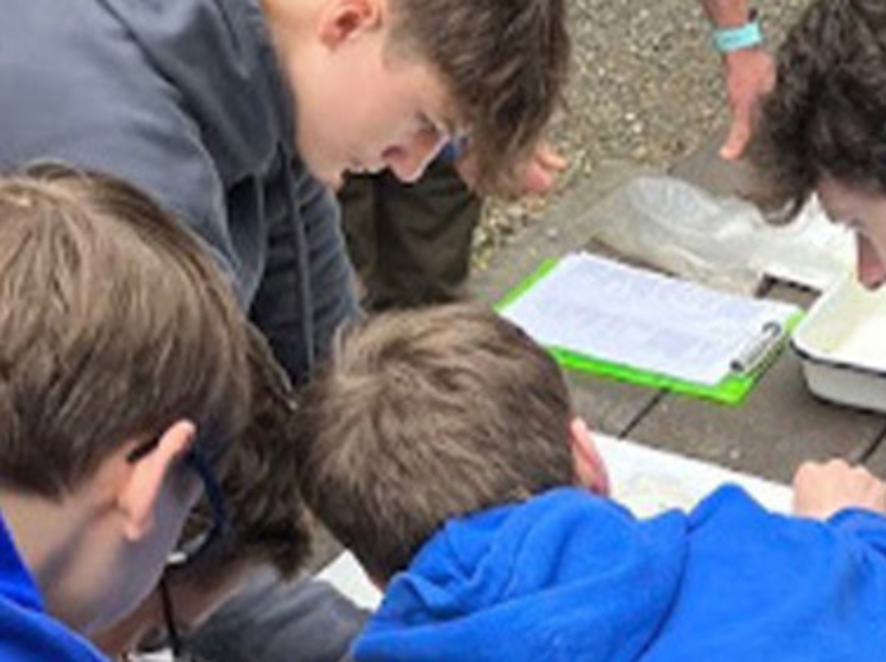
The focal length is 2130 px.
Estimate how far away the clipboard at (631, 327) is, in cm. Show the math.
Endpoints: (513, 293), (772, 360)
Actual size: about 33.5 cm
Size in pixels = sqrt((772 - 513)^2 + (360 - 293)^2) = 268 px
Distance from the camera = focal length * actual size / size in pixels = 2130 * 33.5 / 268 = 266.2 cm
